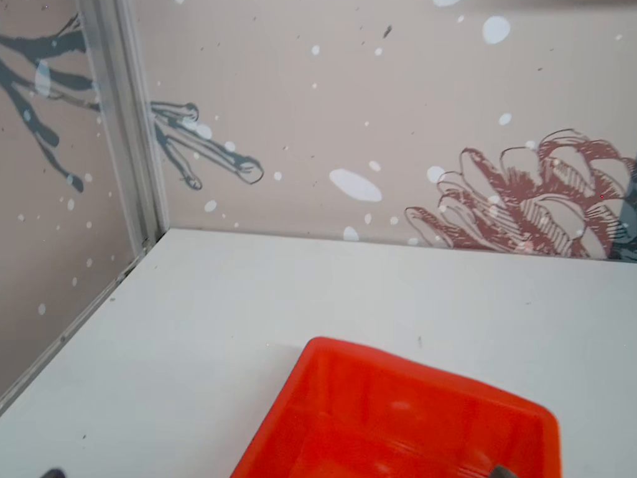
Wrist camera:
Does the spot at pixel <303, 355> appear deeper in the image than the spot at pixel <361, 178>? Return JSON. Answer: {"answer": false}
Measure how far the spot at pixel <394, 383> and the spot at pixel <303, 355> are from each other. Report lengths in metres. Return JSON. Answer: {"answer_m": 0.054}
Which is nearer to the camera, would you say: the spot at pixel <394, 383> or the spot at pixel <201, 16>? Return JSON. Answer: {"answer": "spot at pixel <394, 383>"}
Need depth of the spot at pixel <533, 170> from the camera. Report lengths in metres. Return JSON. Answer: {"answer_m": 0.481}
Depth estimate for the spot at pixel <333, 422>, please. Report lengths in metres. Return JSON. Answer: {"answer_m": 0.274}
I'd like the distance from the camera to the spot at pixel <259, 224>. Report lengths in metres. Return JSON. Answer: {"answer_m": 0.546}
